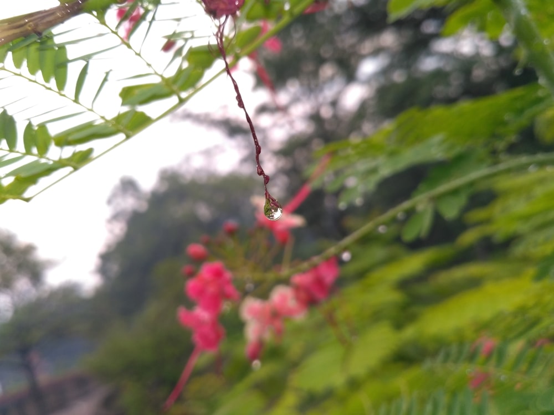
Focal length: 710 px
<question>The pink flower cluster near (204, 314) — how long is it, in centimeters? No need to be exact.</question>
<answer>Approx. 9 centimeters</answer>
<question>Which is larger in absolute terms, the green leaflet near (84, 134) or the thin hanging stem near (247, 115)?</question>
<answer>The thin hanging stem</answer>
<question>Which has more distance from the camera: the pink flower cluster near (204, 314) or the green leaflet near (84, 134)?</question>
<answer>The pink flower cluster</answer>
